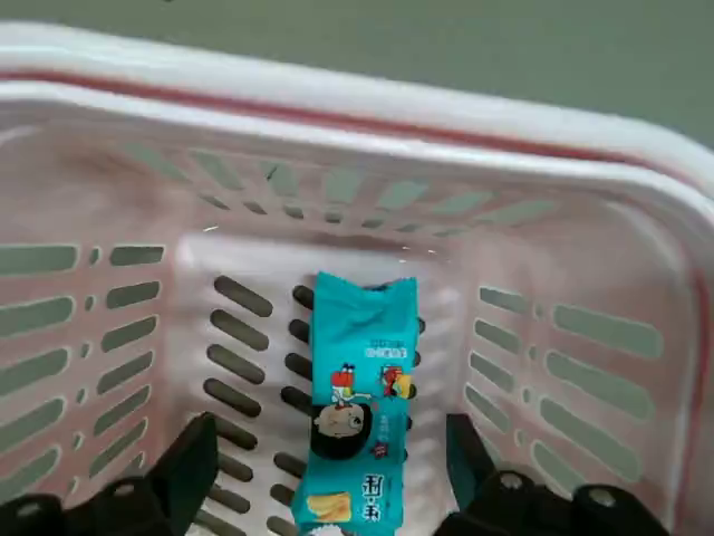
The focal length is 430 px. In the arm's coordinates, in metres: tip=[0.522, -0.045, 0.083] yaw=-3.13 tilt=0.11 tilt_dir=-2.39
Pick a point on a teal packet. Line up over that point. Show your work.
Teal packet: pixel (363, 328)
Spot straight below the gripper: (332, 386)
Error right in the image ≈ 0.014 m
Error up in the image ≈ 0.025 m
Image right, in the arm's axes = (cos(yaw), sin(yaw)) = (cos(-3.13), sin(-3.13)) = (-1.000, -0.012)
Image up, in the arm's axes = (-sin(yaw), cos(yaw)) = (0.012, -1.000)
Move = error right × image right + error up × image up = 0.014 × (-1.000, -0.012) + 0.025 × (0.012, -1.000) = (-0.014, -0.025) m
Target = tip + move = (0.522, -0.045) + (-0.014, -0.025) = (0.508, -0.070) m
Length of the move = √((-0.014)² + (-0.025)²) = 0.029 m
Lined up to begin with (within 0.02 m)? 0.029 ≥ 0.02, so no
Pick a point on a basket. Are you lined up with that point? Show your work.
Basket: pixel (113, 326)
Spot straight below the gripper: (332, 386)
Error right in the image ≈ -0.086 m
Error up in the image ≈ 0.033 m
Image right, in the arm's axes = (cos(yaw), sin(yaw)) = (cos(-3.13), sin(-3.13)) = (-1.000, -0.012)
Image up, in the arm's axes = (-sin(yaw), cos(yaw)) = (0.012, -1.000)
Move = error right × image right + error up × image up = -0.086 × (-1.000, -0.012) + 0.033 × (0.012, -1.000) = (0.086, -0.032) m
Target = tip + move = (0.522, -0.045) + (0.086, -0.032) = (0.608, -0.077) m
Length of the move = √(0.086² + (-0.032)²) = 0.092 m
Lined up (within 0.02 m)? 0.092 ≥ 0.02, so no
